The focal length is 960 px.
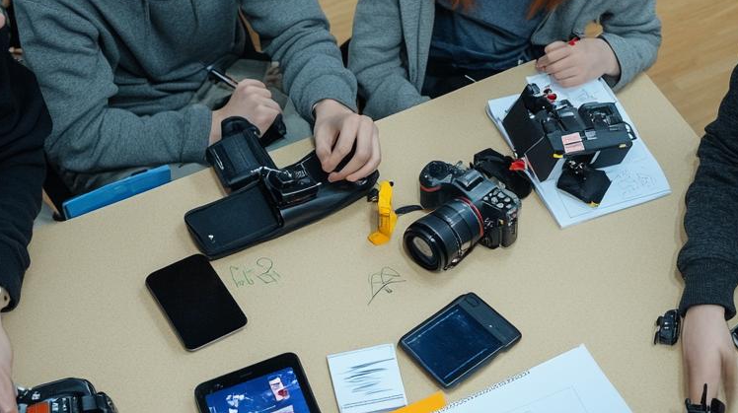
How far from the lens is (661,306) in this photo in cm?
143

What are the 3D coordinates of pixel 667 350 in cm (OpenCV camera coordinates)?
(43, 21, 138)

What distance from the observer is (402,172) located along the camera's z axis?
162 centimetres

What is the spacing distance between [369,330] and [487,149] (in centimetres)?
40

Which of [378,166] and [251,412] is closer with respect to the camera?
[251,412]

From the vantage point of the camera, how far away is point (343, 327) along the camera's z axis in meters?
1.43

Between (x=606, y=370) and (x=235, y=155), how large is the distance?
688mm

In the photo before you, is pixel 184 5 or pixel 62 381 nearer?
pixel 62 381

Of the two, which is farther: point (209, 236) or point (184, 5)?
point (184, 5)

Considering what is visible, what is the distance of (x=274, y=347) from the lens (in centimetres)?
142

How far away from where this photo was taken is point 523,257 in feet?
4.92

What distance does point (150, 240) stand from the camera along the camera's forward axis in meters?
1.55

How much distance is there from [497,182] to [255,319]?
1.43 feet

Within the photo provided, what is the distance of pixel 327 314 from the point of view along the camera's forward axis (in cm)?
145

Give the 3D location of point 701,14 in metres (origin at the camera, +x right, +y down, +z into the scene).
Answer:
(1.06, -0.61, 2.98)

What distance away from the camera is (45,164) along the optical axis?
1756 mm

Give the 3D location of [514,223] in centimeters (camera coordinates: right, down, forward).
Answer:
(22, 3, 148)

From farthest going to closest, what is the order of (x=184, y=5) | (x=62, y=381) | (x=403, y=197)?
(x=184, y=5) → (x=403, y=197) → (x=62, y=381)

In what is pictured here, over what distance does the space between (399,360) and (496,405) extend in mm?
155

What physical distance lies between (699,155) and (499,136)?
0.34m

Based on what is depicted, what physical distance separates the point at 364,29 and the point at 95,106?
1.80 feet

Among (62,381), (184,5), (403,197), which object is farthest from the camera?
(184,5)

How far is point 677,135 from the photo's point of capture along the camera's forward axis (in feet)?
5.44
